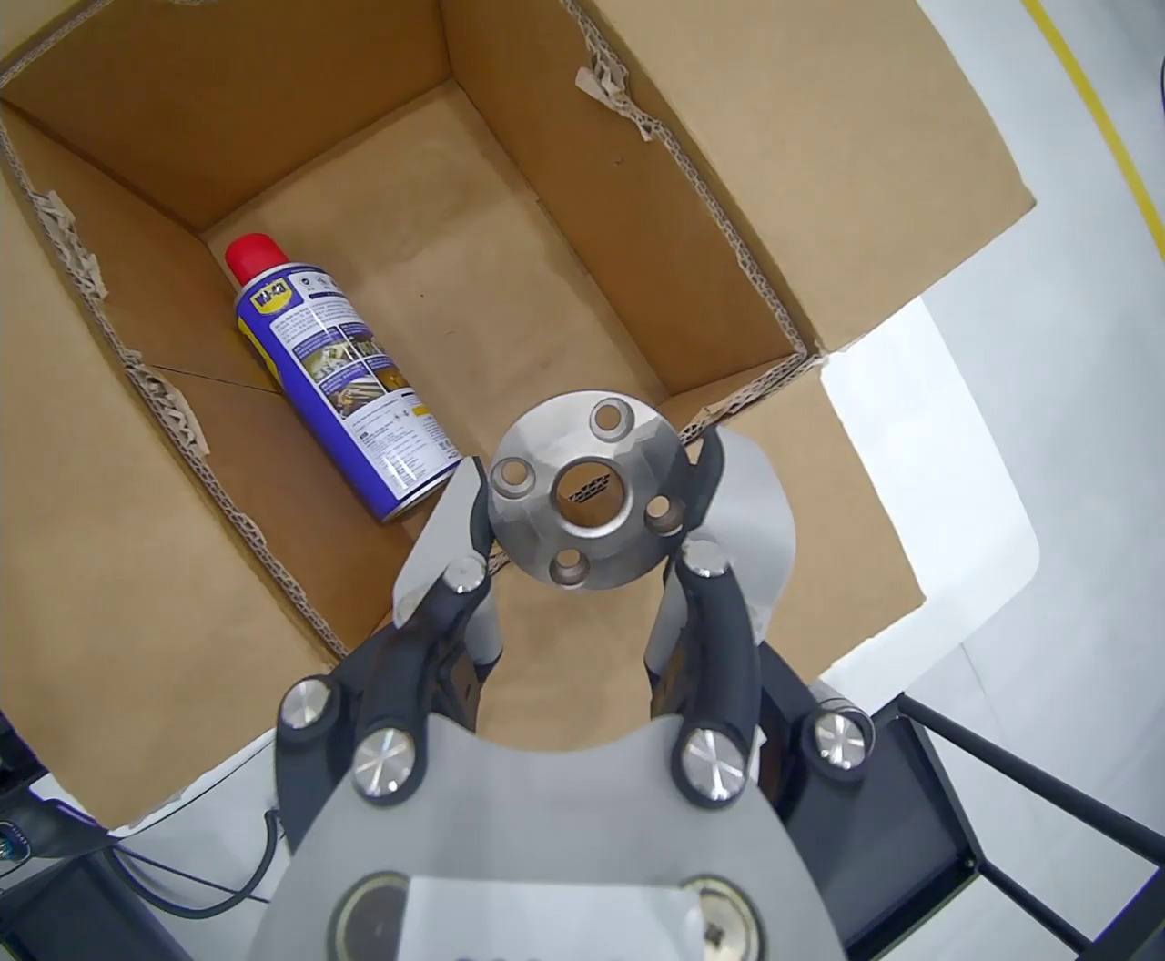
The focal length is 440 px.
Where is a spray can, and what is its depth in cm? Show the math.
Position in the image: (339, 382)
Edge pixels: (288, 399), (375, 336)
Apparent size = sqrt((375 - 288)^2 + (399 - 336)^2) = 107 px
Physical size: about 6.2 cm
Depth = focal length * physical size / apparent size = 440 * 6.2 / 107 = 25.5 cm
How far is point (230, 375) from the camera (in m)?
0.220
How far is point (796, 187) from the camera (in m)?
0.166
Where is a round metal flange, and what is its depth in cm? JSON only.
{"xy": [630, 556], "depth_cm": 11.3}
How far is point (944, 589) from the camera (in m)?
0.363
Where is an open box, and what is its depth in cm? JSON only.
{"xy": [271, 93], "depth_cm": 23.9}
